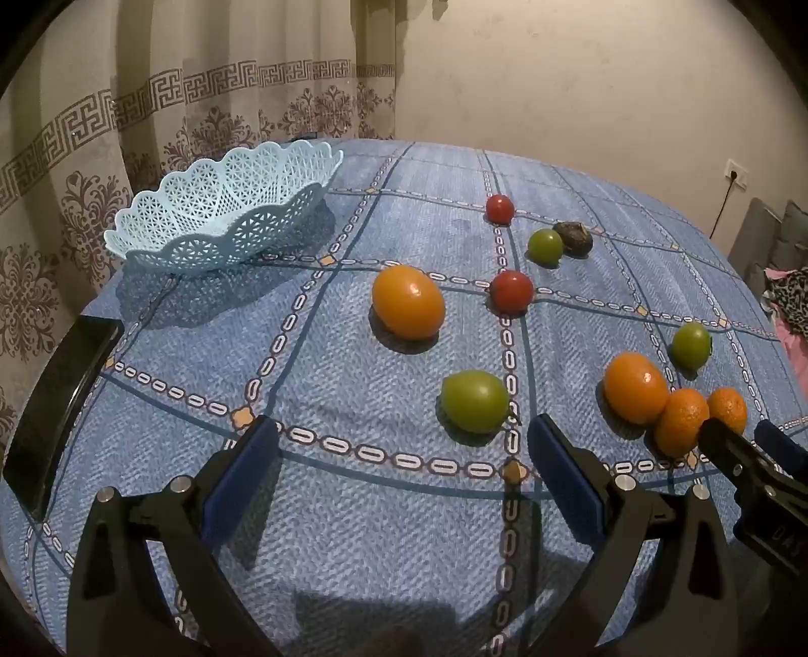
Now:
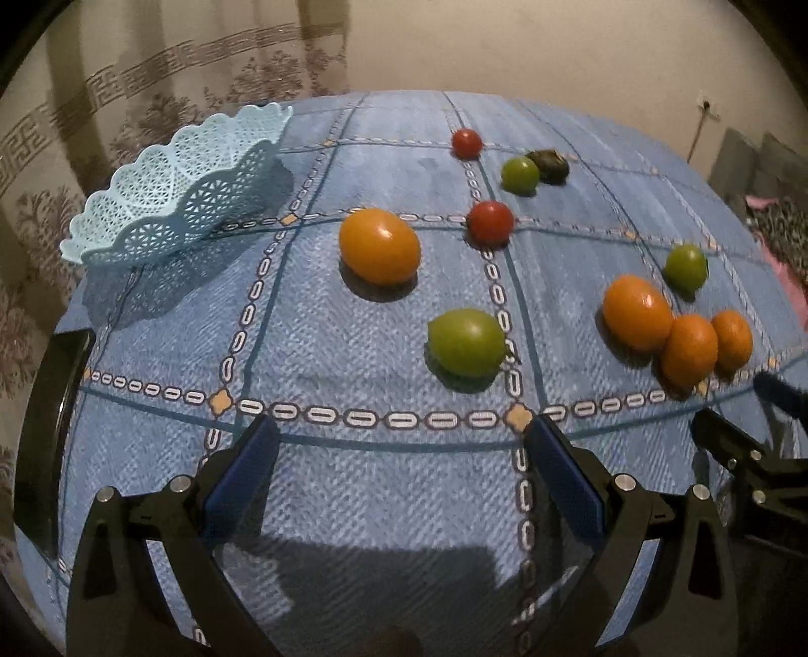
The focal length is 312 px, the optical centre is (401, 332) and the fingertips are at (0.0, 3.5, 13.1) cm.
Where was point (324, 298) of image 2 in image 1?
[352, 341]
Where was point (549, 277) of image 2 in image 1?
[559, 348]
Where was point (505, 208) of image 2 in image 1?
[527, 279]
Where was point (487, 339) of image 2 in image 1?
[493, 400]
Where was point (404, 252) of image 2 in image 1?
[429, 311]
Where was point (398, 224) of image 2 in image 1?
[428, 284]
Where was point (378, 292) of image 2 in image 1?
[401, 344]
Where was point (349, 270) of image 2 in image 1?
[378, 319]
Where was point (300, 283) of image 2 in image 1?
[332, 324]
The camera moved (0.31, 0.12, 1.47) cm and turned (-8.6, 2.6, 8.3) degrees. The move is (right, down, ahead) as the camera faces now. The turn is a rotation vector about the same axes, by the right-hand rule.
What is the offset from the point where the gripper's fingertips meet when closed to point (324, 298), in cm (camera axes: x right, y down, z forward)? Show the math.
Same point in image 1: (352, 341)
Lens distortion: too large to triangulate
Estimated depth ≈ 14.8 cm
Right of the camera = (x - centre x) × depth / focal length = (324 - 401) × 14.8 / 312 = -3.7 cm
Down from the camera = (y - centre y) × depth / focal length = (298 - 332) × 14.8 / 312 = -1.6 cm
From the fingertips = (right, down, depth) - fingertips = (-3.7, -1.6, 14.8) - (0.0, 3.5, 13.1) = (-3.7, -5.1, 1.7) cm
Is that point where the fingertips would close? no
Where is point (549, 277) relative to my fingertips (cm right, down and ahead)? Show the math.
Same point in image 1: (559, 348)
Lens distortion: too large to triangulate
Estimated depth ≈ 15.7 cm
Right of the camera ≈ 8.2 cm
Down from the camera ≈ -3.1 cm
From the fingertips = (right, down, depth) - fingertips = (8.2, -3.1, 15.7) - (0.0, 3.5, 13.1) = (8.2, -6.6, 2.6) cm
Is that point where the fingertips would close? no
